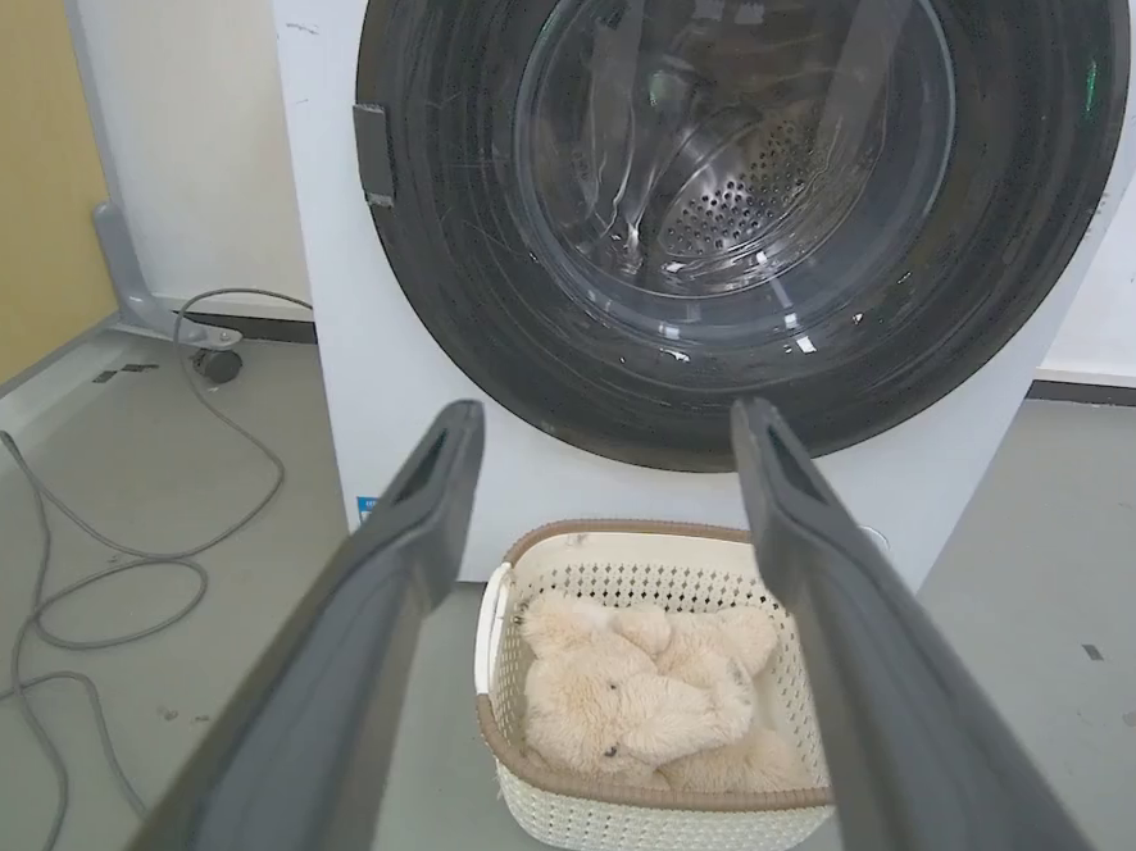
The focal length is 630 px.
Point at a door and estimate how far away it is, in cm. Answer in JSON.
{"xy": [741, 165], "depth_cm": 47.9}
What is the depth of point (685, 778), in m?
0.48
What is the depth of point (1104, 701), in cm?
63.3
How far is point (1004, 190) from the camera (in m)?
0.42
